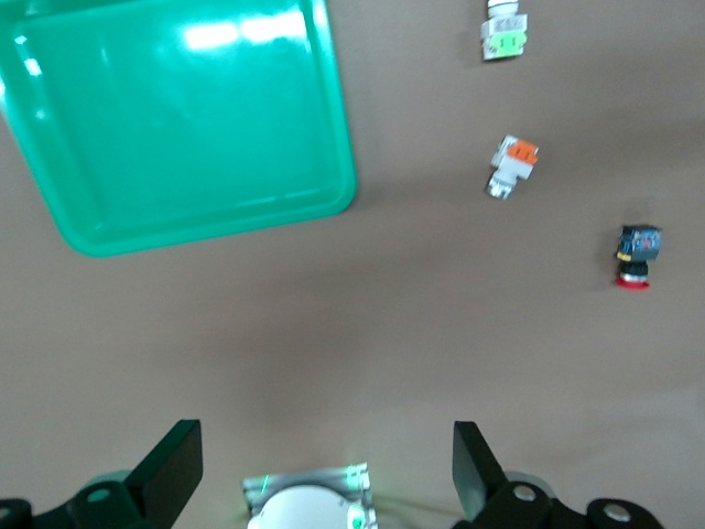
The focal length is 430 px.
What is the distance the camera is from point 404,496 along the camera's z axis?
2.216 feet

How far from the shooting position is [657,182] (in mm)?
506

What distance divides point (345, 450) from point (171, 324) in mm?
310

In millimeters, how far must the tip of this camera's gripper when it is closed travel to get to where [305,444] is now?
507

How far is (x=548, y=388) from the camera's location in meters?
0.609

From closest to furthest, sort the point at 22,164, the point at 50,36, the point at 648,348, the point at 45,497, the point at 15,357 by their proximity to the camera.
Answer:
the point at 50,36 < the point at 22,164 < the point at 15,357 < the point at 648,348 < the point at 45,497

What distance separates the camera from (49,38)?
421 millimetres

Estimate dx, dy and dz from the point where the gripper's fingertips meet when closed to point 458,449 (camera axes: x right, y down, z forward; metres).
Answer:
(0.044, -0.003, -0.023)

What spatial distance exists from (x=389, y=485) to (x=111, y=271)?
0.507m

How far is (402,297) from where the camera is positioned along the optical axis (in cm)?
54.5

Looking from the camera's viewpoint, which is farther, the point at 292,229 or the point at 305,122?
the point at 292,229

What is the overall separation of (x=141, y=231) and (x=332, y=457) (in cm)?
41.6

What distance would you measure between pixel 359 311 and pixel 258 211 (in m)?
0.179

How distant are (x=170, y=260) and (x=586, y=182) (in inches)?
19.92

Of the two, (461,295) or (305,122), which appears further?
(461,295)

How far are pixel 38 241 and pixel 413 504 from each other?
0.648m

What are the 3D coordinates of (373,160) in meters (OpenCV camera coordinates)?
(0.020, -0.123, 0.481)

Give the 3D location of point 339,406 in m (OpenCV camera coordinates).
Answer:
(-0.023, 0.194, 0.604)

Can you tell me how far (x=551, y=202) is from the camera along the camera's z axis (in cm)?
50.9

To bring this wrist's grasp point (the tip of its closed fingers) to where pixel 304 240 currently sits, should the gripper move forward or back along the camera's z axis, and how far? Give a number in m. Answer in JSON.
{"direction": "forward", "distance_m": 0.348}

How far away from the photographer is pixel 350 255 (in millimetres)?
521

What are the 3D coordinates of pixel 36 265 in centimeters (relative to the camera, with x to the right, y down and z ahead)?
(-38.3, -0.5, 50.8)

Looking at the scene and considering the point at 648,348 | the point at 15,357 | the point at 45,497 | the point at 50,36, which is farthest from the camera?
the point at 45,497

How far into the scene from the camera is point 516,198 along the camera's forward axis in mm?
505

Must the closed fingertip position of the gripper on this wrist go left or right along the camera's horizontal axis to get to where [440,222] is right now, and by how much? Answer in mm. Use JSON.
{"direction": "right", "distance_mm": 111}

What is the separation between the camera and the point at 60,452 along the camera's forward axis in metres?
0.612

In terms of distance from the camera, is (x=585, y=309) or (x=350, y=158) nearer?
(x=350, y=158)
